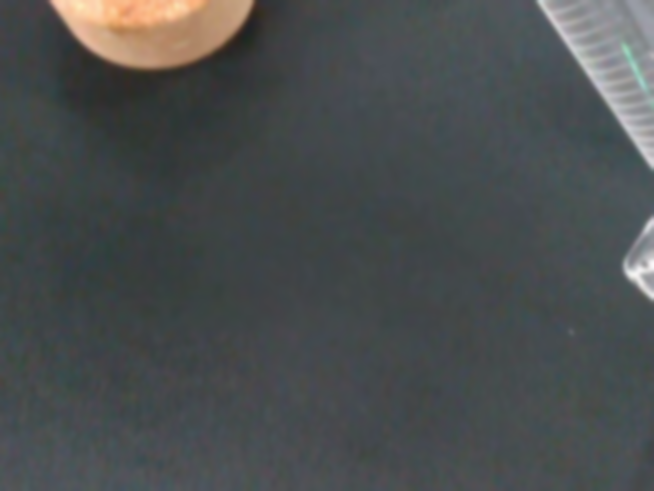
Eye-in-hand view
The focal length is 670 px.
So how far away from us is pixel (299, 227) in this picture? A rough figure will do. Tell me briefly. From the lens, pixel (299, 227) is about 10 in away.
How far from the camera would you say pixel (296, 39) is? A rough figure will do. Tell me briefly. Pixel (296, 39) is at a depth of 10 in.
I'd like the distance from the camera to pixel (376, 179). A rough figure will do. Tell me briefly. Pixel (376, 179) is at a depth of 10 in.
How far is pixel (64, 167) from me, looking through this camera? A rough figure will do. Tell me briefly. The camera is separated from pixel (64, 167) by 10 in.
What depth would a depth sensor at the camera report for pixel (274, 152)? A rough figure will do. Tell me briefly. The depth at pixel (274, 152) is 10 in.
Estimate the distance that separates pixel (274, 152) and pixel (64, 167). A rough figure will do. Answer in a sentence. The direct distance between pixel (274, 152) and pixel (64, 167) works out to 3 in.
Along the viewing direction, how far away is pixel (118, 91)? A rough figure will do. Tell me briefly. Pixel (118, 91) appears at a camera distance of 10 in.
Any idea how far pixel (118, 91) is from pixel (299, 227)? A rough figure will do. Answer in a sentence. The real-world distance between pixel (118, 91) and pixel (299, 227) is approximately 3 in.
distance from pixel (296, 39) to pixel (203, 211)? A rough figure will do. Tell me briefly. From pixel (296, 39) to pixel (203, 211) it is 3 in.
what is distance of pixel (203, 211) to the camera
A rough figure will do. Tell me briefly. From the lens, pixel (203, 211) is about 10 in away.
